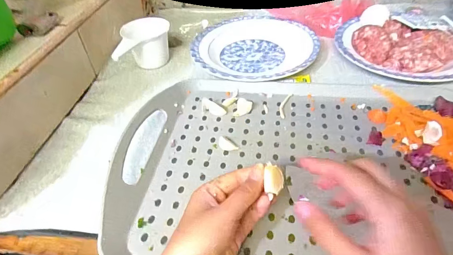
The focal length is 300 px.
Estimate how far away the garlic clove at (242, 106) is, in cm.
44.1
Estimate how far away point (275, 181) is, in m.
0.261
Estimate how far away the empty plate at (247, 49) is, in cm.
53.9
